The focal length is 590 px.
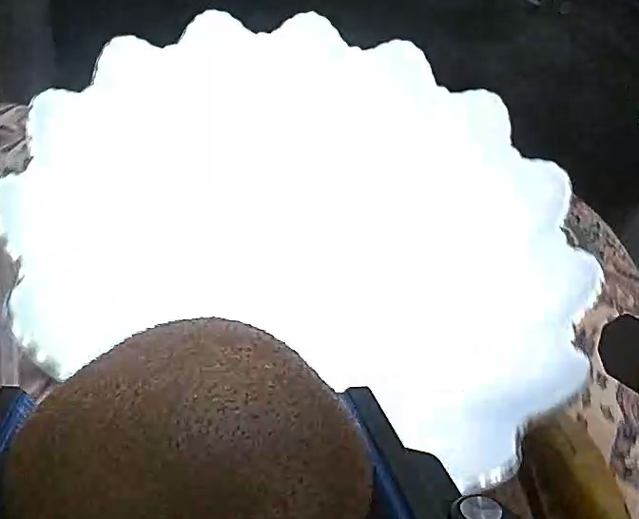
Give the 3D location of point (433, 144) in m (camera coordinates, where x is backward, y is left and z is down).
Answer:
(-0.350, -0.071, -0.069)

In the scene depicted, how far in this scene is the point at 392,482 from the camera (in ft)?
0.289

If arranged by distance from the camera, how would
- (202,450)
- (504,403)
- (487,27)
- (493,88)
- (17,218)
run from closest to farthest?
(202,450), (17,218), (504,403), (487,27), (493,88)

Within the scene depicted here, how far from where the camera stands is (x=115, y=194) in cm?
28.8

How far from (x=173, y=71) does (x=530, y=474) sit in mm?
291

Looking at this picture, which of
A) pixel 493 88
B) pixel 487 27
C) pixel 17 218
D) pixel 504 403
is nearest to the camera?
pixel 17 218

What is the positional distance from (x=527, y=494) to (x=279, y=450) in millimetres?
234

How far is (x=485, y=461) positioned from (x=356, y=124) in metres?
0.223

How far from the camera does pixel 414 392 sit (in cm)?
27.5

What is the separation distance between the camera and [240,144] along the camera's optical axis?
0.340m

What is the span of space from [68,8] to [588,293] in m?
0.505

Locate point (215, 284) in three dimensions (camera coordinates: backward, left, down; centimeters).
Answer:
(-28.8, 5.2, 1.3)

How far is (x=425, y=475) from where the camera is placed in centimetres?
9.0

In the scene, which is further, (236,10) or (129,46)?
(236,10)

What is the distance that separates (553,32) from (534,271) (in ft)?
0.693

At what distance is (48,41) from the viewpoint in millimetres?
529

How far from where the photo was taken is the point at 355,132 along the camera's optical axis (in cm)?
35.7

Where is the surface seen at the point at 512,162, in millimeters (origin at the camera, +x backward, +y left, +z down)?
(-324, -113, -54)

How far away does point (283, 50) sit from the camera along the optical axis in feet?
1.122

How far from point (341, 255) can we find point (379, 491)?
0.233 metres

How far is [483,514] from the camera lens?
78mm

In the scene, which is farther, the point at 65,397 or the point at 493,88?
the point at 493,88

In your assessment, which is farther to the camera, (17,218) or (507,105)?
(507,105)
